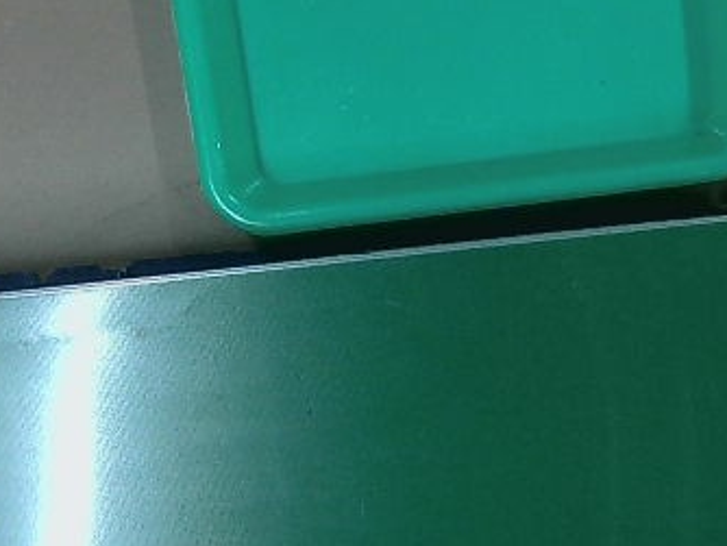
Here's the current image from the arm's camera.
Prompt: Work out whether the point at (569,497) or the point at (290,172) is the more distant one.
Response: the point at (290,172)

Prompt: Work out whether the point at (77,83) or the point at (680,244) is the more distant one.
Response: the point at (77,83)

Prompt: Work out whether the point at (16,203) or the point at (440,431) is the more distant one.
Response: the point at (16,203)

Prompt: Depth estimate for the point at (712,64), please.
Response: roughly 44.3 cm

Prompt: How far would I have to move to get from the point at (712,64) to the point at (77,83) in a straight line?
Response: roughly 28.9 cm

